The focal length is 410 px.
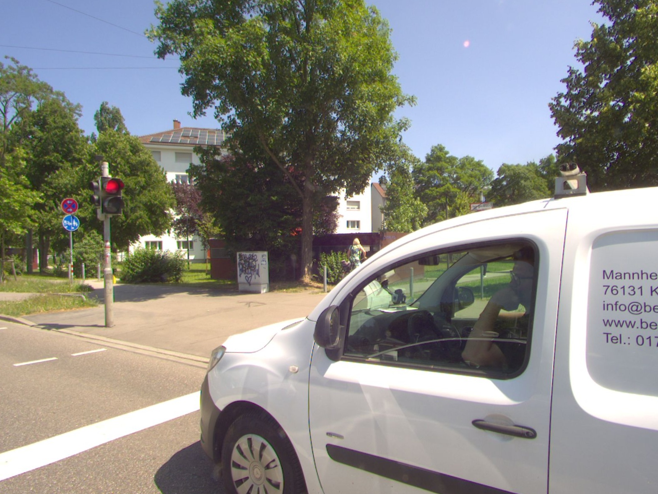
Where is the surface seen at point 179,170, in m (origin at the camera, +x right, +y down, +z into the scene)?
(-18.59, -9.21, 52.91)

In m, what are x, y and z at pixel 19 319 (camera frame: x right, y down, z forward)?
(-7.19, 1.64, 10.06)

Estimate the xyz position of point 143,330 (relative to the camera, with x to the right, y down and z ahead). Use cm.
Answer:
(-366, 160, 838)

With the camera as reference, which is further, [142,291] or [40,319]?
[142,291]

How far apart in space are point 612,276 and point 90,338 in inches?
345

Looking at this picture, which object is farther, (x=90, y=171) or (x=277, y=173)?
(x=90, y=171)

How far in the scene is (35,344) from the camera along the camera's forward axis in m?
7.47

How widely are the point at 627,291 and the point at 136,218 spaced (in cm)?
3153

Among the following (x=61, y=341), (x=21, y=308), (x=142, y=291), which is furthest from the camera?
(x=142, y=291)

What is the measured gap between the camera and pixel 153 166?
3208cm

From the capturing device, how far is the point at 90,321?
9716 millimetres

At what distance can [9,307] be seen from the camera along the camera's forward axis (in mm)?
11374

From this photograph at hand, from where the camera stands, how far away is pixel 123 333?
8.19m

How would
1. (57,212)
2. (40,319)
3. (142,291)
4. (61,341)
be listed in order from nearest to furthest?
1. (61,341)
2. (40,319)
3. (142,291)
4. (57,212)

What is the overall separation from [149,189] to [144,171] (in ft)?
4.47

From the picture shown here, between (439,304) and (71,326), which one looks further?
(71,326)

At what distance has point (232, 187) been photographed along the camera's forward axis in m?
17.1

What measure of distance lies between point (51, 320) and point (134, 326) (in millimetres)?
2690

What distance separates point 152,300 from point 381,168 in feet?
37.1

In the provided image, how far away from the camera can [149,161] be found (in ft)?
101

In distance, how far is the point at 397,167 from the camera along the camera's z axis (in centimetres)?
1743

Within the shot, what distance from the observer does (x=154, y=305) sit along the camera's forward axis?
11.7 m

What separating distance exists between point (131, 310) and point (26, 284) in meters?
9.90
